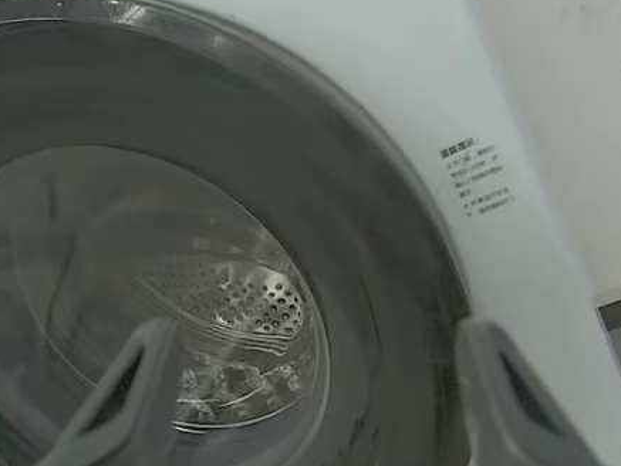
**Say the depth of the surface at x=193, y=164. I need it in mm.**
427 mm, roughly.

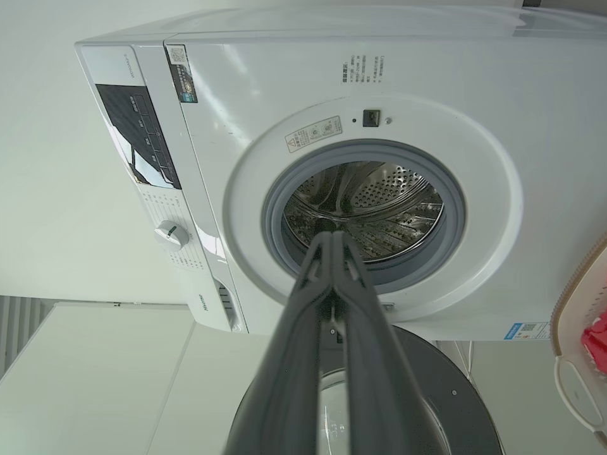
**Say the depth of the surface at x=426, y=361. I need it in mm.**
576 mm, roughly.

